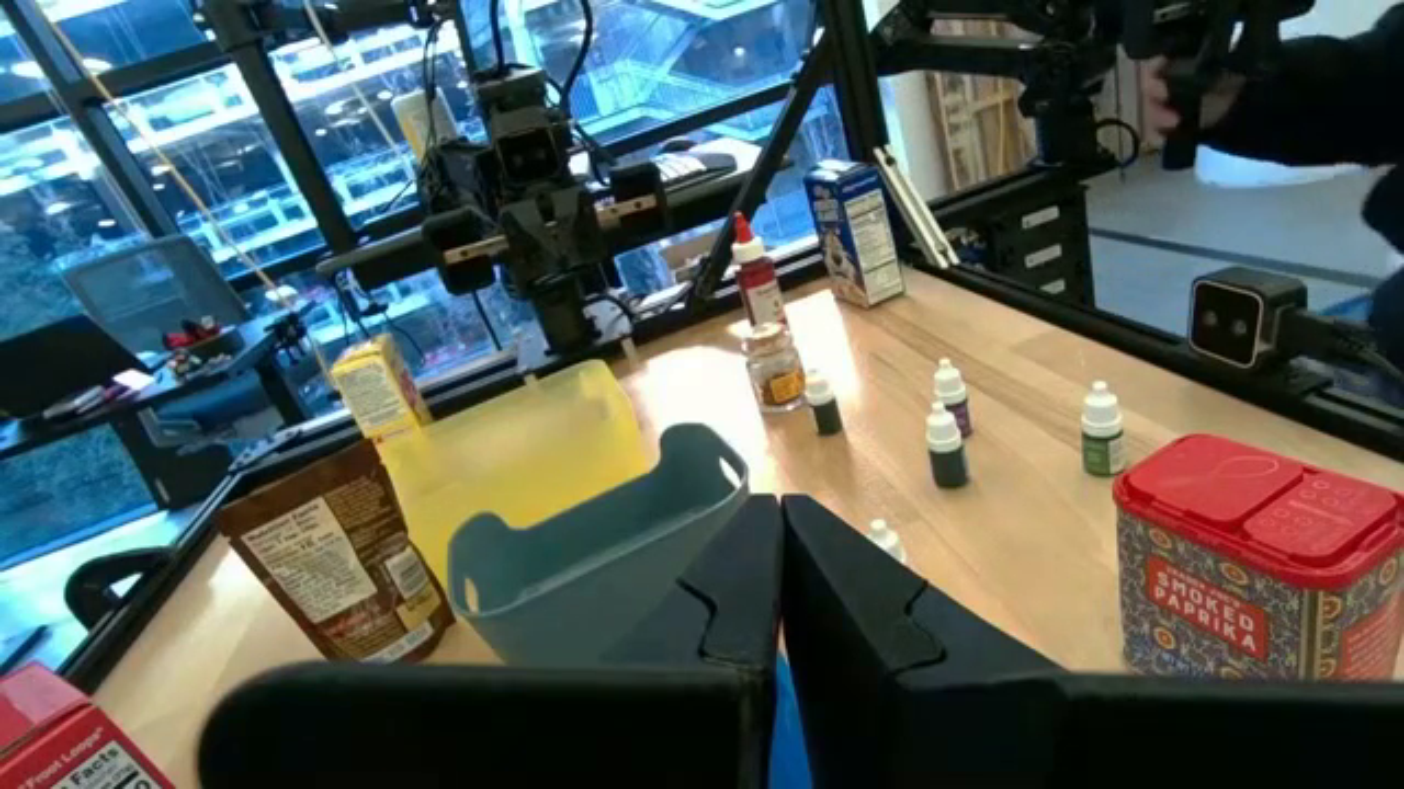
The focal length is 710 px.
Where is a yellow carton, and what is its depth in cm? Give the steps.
Location: (374, 382)
Edge pixels: (347, 405), (408, 376)
Apparent size = √((408 − 347)² + (405 − 376)²) = 68 px
True size ≈ 5.0 cm
Depth = focal length × true size ÷ apparent size = 710 × 5.0 ÷ 68 = 52.2 cm
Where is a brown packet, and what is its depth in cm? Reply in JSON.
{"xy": [314, 529], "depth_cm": 36.1}
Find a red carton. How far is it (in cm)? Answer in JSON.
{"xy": [1260, 538], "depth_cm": 19.6}
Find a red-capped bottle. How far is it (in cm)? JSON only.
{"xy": [757, 283], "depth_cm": 62.3}
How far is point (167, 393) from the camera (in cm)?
172.2
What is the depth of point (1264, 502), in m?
0.205
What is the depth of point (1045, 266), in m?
0.825
